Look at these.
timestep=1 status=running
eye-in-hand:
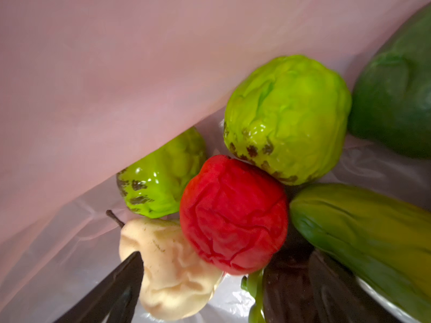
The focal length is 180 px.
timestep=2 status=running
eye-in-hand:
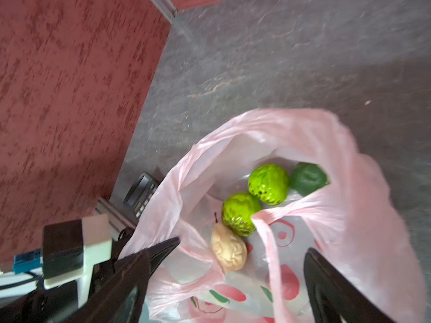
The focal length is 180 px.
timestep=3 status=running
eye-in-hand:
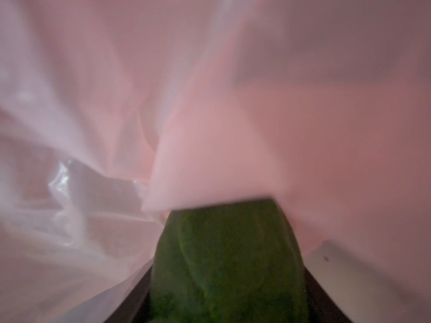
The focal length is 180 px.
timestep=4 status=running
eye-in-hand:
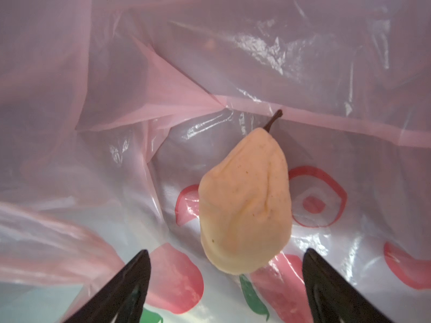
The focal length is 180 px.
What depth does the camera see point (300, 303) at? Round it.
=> 6 inches or so.
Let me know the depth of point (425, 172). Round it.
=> 5 inches from the camera.
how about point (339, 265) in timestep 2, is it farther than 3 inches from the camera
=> Yes
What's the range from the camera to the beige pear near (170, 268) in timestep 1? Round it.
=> Roughly 5 inches from the viewpoint.
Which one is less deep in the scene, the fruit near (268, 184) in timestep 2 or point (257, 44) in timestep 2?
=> I'd say the fruit near (268, 184) in timestep 2.
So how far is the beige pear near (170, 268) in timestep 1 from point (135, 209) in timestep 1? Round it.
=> About 2 inches apart.
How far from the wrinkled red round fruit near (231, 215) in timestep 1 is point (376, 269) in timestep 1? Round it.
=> 3 inches or so.
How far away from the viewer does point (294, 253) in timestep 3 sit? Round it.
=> Roughly 3 inches from the viewpoint.
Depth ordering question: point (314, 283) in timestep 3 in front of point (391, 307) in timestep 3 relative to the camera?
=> Yes
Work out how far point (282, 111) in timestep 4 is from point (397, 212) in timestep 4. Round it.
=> It's about 4 inches.
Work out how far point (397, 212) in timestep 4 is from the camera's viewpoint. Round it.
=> It's 5 inches away.
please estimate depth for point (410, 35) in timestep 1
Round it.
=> I'd estimate 3 inches.
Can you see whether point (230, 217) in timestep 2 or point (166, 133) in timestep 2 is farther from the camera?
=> Point (166, 133) in timestep 2 is the farther one.
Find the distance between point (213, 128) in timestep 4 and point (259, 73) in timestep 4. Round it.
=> Best guess: 2 inches.
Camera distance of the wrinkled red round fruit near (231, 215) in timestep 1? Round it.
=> Approximately 4 inches.
